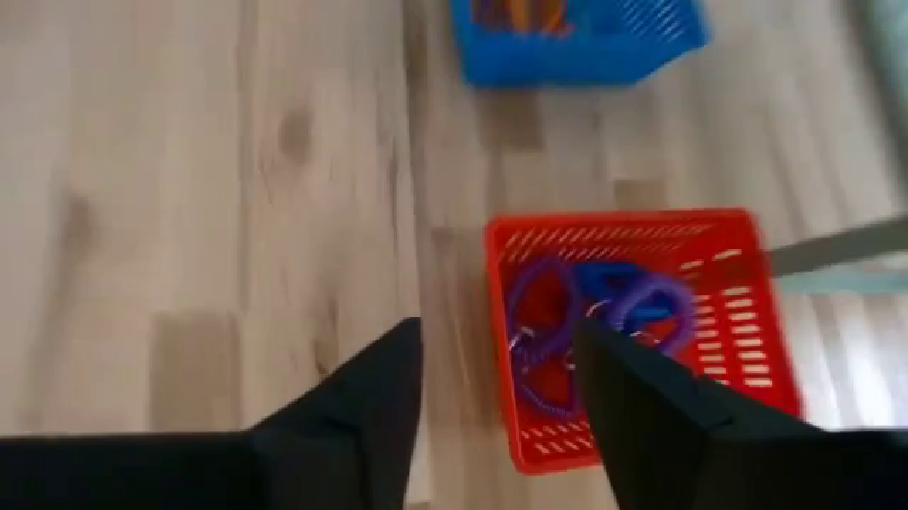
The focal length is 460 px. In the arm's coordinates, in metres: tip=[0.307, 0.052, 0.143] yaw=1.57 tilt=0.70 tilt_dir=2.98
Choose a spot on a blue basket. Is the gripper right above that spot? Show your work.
Blue basket: pixel (534, 63)
Spot straight below the gripper: (445, 376)
Gap right in the picture ≈ 0.044 m
Gap up in the picture ≈ 0.174 m
Picture right, in the arm's axes = (cos(yaw), sin(yaw)) = (cos(1.57), sin(1.57)) = (0.001, 1.000)
Picture up, in the arm's axes = (-sin(yaw), cos(yaw)) = (-1.000, 0.001)
Move = gap right × picture right + gap up × picture up = 0.044 × (0.001, 1.000) + 0.174 × (-1.000, 0.001) = (-0.174, 0.044) m
Target = tip + move = (0.307, 0.052) + (-0.174, 0.044) = (0.133, 0.096) m
Distance to move = √((-0.174)² + 0.044²) = 0.179 m
Lined up (within 0.02 m)? 0.179 ≥ 0.02, so no
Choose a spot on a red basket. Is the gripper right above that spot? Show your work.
Red basket: pixel (691, 245)
Spot straight below the gripper: (445, 376)
Gap right in the picture ≈ 0.140 m
Gap up in the picture ≈ 0.073 m
Picture right, in the arm's axes = (cos(yaw), sin(yaw)) = (cos(1.57), sin(1.57)) = (0.001, 1.000)
Picture up, in the arm's axes = (-sin(yaw), cos(yaw)) = (-1.000, 0.001)
Move = gap right × picture right + gap up × picture up = 0.140 × (0.001, 1.000) + 0.073 × (-1.000, 0.001) = (-0.073, 0.140) m
Target = tip + move = (0.307, 0.052) + (-0.073, 0.140) = (0.234, 0.192) m
Distance to move = √((-0.073)² + 0.140²) = 0.158 m
Lined up (within 0.02 m)? 0.158 ≥ 0.02, so no
